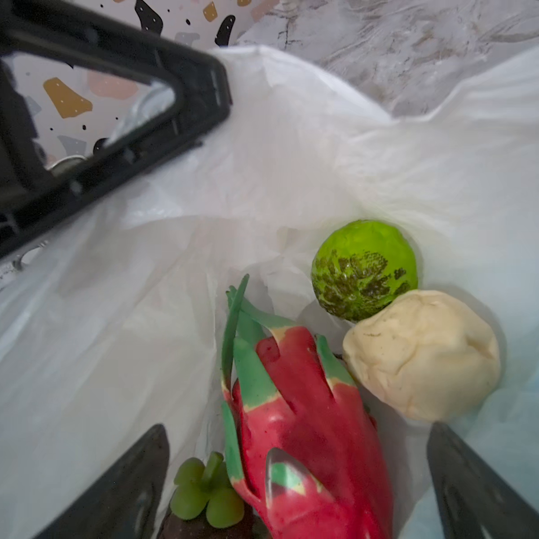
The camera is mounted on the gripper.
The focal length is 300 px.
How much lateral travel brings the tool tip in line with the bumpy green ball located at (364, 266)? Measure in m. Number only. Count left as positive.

-0.045

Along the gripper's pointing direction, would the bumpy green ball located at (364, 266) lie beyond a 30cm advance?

no

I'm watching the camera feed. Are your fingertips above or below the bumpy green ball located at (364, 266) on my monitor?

below

